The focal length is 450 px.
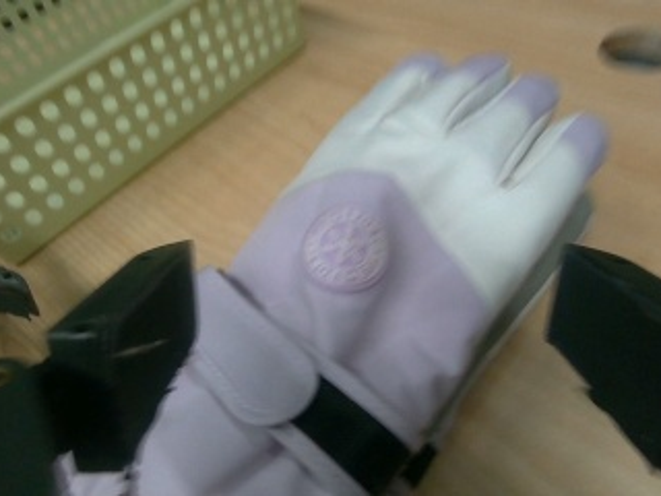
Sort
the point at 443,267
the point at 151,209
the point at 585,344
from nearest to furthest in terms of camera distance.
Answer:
the point at 585,344 < the point at 443,267 < the point at 151,209

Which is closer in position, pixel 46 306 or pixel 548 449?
pixel 548 449

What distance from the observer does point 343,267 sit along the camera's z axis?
0.14 m

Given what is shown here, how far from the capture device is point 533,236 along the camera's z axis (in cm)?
15.7

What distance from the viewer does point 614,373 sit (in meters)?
0.07

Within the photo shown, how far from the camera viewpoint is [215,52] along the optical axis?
30.2 cm

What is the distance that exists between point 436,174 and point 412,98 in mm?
47

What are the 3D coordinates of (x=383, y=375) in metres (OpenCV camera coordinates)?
(0.017, 0.040, 0.143)

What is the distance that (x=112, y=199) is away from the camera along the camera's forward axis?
11.51 inches

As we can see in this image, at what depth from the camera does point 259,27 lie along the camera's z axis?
319mm

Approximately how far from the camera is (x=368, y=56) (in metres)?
0.34

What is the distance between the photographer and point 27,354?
0.23 m

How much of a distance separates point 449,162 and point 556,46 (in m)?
0.22

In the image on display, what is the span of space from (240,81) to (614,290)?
0.31 metres

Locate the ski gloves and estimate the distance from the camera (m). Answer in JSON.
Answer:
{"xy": [405, 280], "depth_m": 0.151}

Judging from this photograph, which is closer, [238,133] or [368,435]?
[368,435]

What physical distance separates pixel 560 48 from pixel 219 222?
0.866ft

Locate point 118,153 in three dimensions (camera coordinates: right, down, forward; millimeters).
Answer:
(-135, -60, 284)
